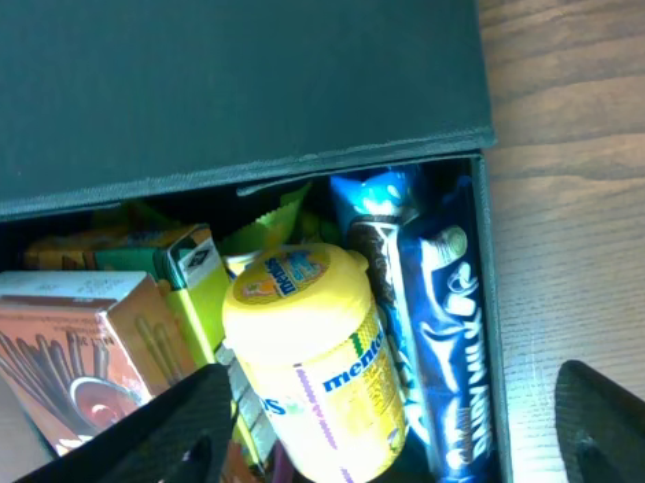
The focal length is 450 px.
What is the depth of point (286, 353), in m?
0.153
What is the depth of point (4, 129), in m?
0.147
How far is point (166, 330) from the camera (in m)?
0.160
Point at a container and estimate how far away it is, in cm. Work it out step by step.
Location: (301, 316)
Opposite edges: (253, 383), (387, 347)
Size in pixels = √((387 - 253)² + (383 - 347)²) = 139 px
Actual size ≈ 5.1 cm
Depth = focal length × actual size / size in pixels = 450 × 5.1 / 139 = 16.5 cm
